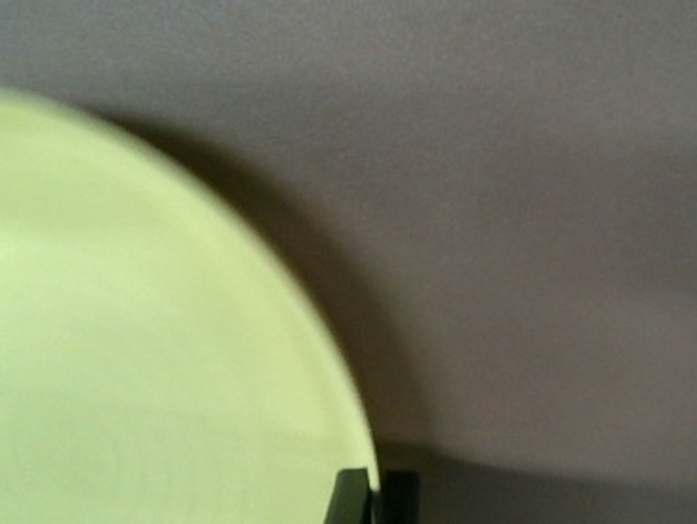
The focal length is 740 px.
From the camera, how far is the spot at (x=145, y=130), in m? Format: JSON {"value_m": 0.165}
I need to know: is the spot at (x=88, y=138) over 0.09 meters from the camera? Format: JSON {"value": true}
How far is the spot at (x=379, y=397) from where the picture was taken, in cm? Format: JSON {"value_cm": 16.2}
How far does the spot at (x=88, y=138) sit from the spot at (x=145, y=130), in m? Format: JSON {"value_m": 0.012}
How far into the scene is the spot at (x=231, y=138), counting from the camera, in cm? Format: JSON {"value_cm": 15.9}
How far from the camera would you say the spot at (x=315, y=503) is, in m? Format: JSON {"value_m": 0.170}
